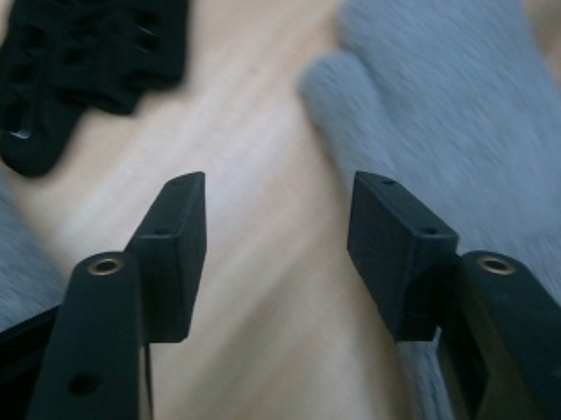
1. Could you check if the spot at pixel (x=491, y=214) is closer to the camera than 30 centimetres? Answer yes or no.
Yes
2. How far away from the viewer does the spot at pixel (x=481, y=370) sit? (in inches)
2.8 inches
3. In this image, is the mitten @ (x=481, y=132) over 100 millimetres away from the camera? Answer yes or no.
Yes
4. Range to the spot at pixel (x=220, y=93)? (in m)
0.183 metres
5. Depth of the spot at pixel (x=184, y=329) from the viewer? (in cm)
8.3 centimetres
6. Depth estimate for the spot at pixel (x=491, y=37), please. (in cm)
18.3 centimetres
